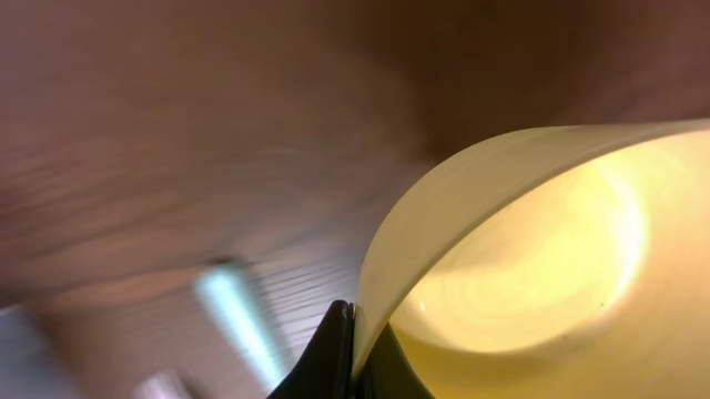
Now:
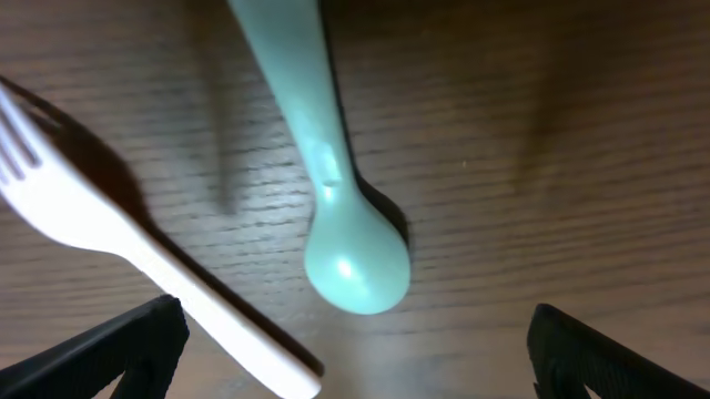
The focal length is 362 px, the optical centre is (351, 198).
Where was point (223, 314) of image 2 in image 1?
out of view
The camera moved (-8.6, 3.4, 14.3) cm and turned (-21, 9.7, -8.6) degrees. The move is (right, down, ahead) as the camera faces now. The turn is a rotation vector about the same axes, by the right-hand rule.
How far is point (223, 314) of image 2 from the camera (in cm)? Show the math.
In image 1: out of view, so can't triangulate
Depth: about 13.3 cm
